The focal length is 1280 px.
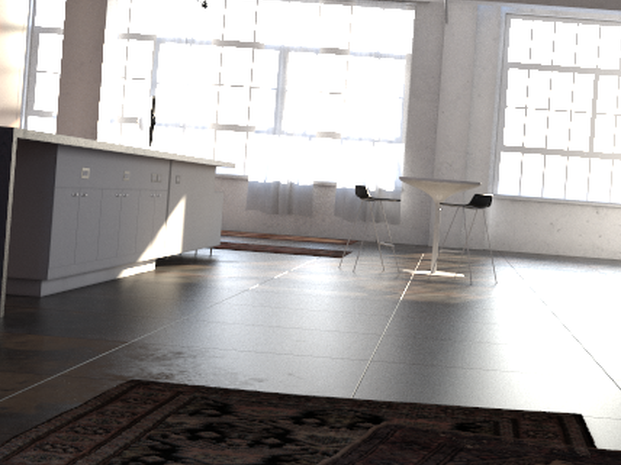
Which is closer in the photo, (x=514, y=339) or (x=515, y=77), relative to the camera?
(x=514, y=339)

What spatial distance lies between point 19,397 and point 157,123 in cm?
1625

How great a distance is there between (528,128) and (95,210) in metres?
12.6

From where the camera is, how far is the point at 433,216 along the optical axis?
19923 millimetres

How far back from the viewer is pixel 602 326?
328 inches

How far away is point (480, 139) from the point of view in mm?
19942

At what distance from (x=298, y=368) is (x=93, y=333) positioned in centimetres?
123

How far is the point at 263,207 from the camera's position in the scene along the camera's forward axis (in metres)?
20.1

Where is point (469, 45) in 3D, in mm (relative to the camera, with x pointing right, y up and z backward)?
(2467, 2913, -19791)

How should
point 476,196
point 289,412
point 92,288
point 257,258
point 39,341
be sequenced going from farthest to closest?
point 257,258, point 476,196, point 92,288, point 39,341, point 289,412

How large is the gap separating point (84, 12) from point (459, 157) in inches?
239

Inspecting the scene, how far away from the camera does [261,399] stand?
457cm

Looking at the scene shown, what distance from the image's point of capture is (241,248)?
1495cm

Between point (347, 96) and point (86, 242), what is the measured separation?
39.4 feet

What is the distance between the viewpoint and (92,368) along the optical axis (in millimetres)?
5123

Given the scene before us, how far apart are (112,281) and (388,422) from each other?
532cm

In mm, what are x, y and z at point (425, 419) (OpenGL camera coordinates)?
(390, -630, -4328)

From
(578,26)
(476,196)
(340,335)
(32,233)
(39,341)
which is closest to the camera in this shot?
(39,341)

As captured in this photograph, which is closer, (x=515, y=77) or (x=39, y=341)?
(x=39, y=341)

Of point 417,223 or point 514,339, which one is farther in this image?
point 417,223

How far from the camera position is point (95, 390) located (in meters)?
4.62

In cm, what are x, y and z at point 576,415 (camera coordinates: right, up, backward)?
(97, -66, -462)

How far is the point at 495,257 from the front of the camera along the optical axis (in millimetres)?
17640
